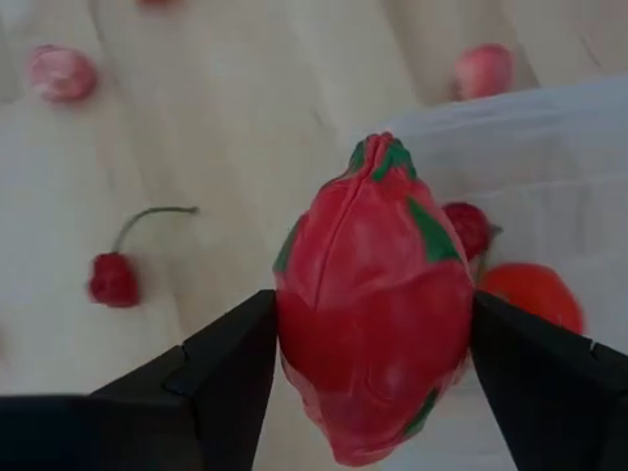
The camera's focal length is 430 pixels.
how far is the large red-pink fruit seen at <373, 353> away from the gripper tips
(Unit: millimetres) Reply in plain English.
The gap from the gripper tips to the large red-pink fruit seen at <373, 353> is around 25 millimetres.
